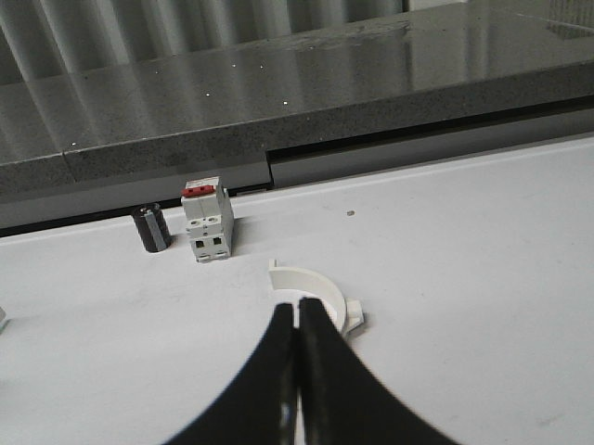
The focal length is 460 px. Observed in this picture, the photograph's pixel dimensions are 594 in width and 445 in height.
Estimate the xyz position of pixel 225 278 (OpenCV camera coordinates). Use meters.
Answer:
(-0.065, 0.064, 0.435)

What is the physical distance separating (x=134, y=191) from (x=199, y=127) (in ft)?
0.403

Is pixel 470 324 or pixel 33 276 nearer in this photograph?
pixel 470 324

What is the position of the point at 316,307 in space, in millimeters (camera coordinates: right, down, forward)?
(5, 23, 109)

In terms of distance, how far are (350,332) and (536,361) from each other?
125mm

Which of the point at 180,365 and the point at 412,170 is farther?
the point at 412,170

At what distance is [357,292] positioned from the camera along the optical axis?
1.270ft

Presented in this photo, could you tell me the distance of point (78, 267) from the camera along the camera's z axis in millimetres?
496

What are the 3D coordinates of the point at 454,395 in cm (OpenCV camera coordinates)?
(10.0, 11.5, 28.8)

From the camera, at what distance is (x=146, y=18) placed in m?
1.070

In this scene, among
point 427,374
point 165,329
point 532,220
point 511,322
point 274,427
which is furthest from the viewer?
point 532,220

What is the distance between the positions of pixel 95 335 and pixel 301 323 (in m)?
0.352

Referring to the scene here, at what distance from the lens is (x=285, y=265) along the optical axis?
17.27 inches

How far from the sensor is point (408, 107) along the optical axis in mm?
515

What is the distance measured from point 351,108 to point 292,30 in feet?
2.135

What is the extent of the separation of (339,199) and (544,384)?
0.293 metres

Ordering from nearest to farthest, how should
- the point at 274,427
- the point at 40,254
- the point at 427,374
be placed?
the point at 274,427 < the point at 427,374 < the point at 40,254

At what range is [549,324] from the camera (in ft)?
1.062

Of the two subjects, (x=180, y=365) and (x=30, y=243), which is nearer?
(x=180, y=365)

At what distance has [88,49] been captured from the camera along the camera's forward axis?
3.573 feet

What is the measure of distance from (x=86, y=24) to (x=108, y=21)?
0.206 feet

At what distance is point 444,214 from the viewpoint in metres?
0.468

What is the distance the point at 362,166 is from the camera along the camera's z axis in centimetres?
57.5
